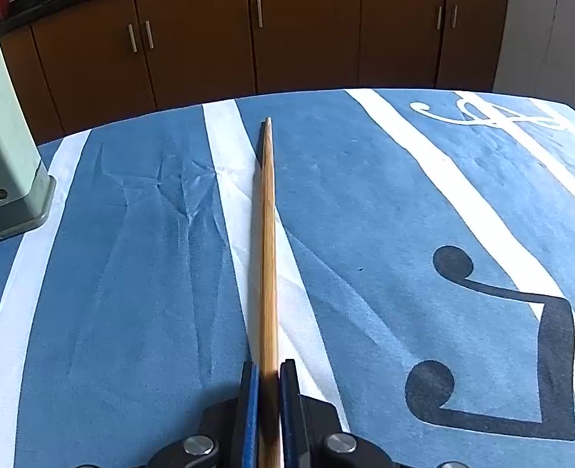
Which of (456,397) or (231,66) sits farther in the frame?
(231,66)

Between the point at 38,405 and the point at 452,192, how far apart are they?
24.9cm

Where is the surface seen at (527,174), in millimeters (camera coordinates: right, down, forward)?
(186, -51, 240)

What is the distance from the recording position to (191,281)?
163 mm

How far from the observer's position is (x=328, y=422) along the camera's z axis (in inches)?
3.42

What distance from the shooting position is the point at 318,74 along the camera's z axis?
1365 mm

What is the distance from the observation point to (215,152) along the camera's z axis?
246 millimetres

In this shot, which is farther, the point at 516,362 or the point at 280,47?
the point at 280,47

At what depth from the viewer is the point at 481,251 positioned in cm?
17.8

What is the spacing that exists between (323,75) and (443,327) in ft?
4.608

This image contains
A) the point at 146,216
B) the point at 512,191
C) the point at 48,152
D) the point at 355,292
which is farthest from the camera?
the point at 48,152

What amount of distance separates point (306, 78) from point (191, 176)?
1.286 metres

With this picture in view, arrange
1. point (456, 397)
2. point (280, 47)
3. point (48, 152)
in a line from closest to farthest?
point (456, 397)
point (48, 152)
point (280, 47)

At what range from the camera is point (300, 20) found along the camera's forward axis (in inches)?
47.00

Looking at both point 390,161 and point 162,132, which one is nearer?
point 390,161

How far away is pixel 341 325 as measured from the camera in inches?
5.69

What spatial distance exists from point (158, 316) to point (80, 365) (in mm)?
41

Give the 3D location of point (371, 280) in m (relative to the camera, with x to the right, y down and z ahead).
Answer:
(0.038, 0.020, 0.163)

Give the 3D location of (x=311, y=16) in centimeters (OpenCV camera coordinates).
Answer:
(9.4, -80.6, 119.1)

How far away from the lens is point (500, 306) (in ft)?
0.492

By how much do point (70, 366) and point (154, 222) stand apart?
9.2cm

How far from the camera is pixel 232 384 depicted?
12.6cm

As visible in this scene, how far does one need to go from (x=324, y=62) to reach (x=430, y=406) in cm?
142.5
